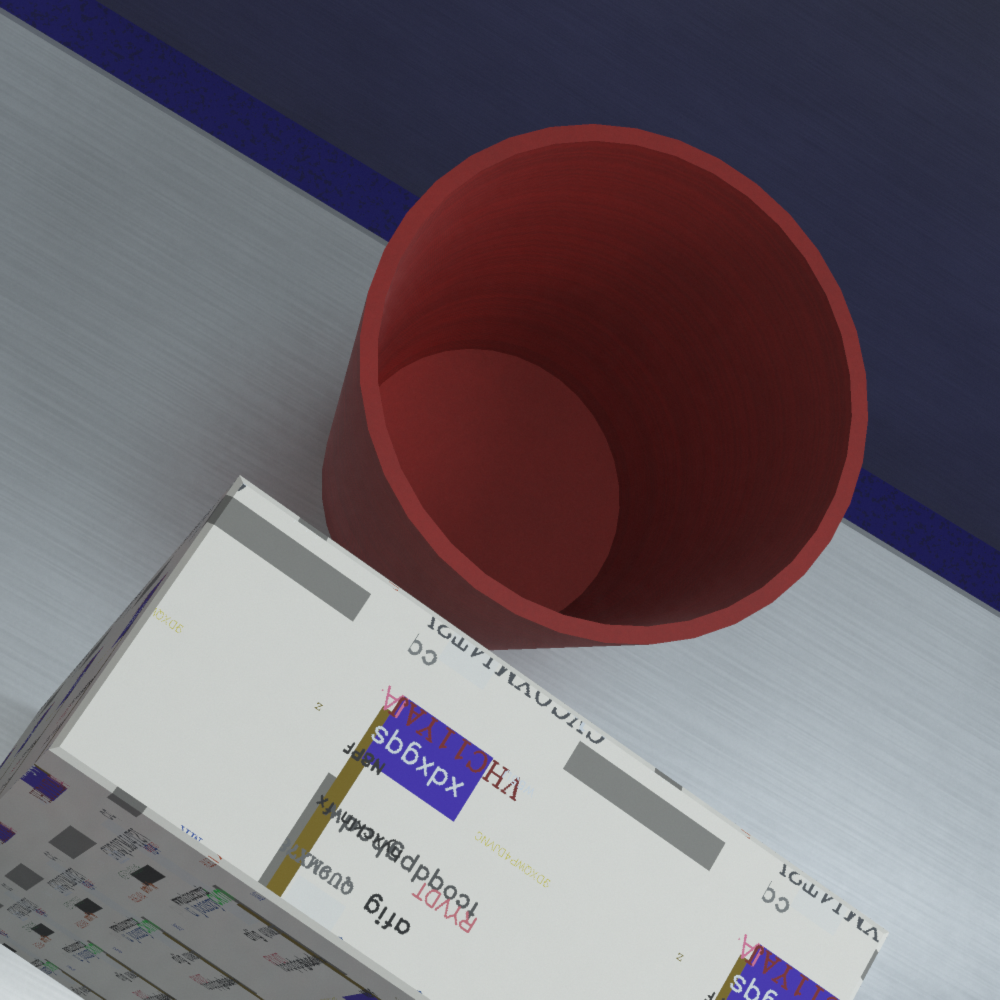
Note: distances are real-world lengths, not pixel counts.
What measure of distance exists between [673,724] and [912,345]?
0.635 m

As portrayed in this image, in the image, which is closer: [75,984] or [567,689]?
[75,984]

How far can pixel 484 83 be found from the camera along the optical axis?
1079 mm

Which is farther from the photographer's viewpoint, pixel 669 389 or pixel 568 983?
pixel 669 389

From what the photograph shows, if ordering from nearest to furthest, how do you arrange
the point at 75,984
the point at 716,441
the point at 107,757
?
the point at 107,757
the point at 75,984
the point at 716,441

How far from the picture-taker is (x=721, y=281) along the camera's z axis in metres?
0.456

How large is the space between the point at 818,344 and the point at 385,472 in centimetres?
8.5

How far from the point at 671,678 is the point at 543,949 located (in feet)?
0.705

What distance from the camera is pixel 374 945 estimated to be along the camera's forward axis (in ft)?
0.935

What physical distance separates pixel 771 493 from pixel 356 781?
17.6cm

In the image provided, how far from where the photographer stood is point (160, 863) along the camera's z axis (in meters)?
0.301

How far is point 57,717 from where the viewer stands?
1.077 ft

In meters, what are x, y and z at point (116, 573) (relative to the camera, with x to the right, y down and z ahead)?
(-0.071, 0.014, 0.475)

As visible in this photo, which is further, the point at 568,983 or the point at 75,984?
the point at 75,984

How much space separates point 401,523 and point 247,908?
4.97 inches

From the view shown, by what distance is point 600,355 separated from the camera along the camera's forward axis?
492 mm

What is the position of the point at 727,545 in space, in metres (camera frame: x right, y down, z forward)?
(0.040, 0.008, 0.454)

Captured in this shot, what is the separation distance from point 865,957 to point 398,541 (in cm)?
14.5

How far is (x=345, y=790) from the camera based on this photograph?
28.8 centimetres

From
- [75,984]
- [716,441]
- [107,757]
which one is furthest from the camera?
[716,441]

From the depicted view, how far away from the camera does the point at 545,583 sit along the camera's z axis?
0.495 meters

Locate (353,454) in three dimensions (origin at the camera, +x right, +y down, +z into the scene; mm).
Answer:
(-25, -8, 431)

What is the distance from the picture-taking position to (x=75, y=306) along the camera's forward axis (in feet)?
1.589
